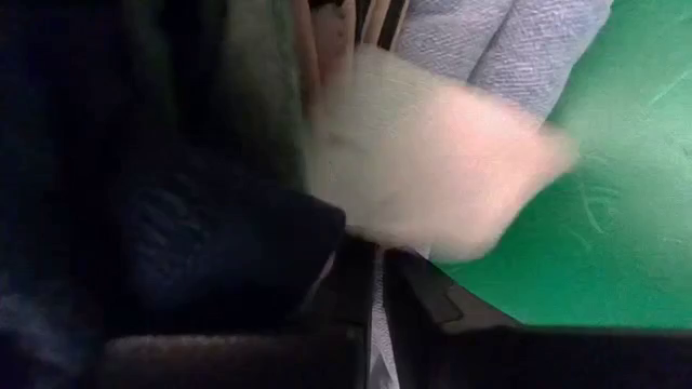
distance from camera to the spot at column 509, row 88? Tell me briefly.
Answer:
Approximately 9.1 centimetres.
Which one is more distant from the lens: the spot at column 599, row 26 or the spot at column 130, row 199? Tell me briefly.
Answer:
My answer is the spot at column 599, row 26.
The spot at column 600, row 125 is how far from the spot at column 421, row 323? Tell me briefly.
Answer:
It's about 7.6 centimetres.
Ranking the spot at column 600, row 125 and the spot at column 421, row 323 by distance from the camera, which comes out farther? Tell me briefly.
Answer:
The spot at column 600, row 125 is further.
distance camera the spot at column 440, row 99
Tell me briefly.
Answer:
That's 9.2 centimetres.
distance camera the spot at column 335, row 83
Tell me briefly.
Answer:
That's 9.1 centimetres.
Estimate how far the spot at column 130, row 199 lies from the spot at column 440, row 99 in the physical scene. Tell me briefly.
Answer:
About 7.5 centimetres apart.
